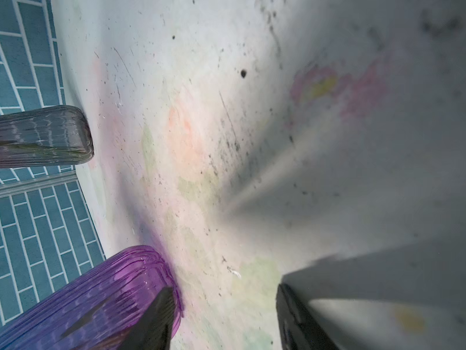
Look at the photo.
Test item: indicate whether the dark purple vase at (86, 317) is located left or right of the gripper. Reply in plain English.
From what I can see, left.

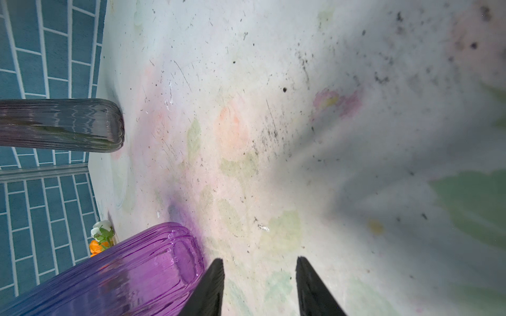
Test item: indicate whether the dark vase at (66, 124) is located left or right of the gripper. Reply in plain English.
From what I can see, left.

